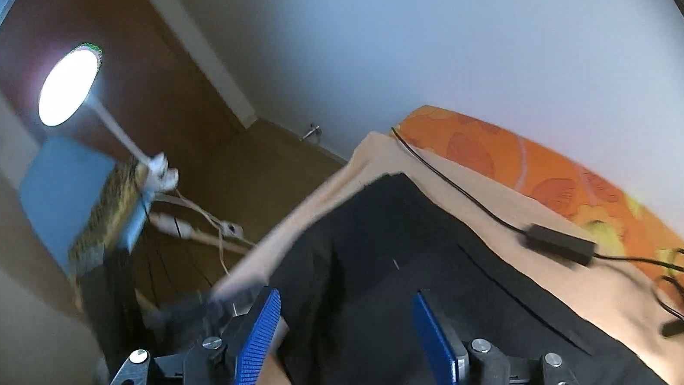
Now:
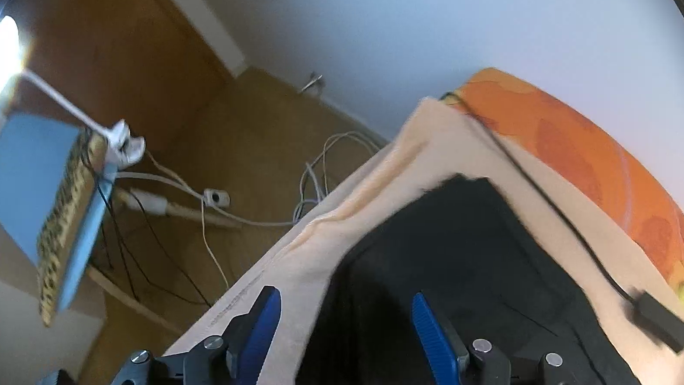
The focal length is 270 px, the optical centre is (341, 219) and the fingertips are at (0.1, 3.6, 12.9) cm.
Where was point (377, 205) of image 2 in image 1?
[335, 200]
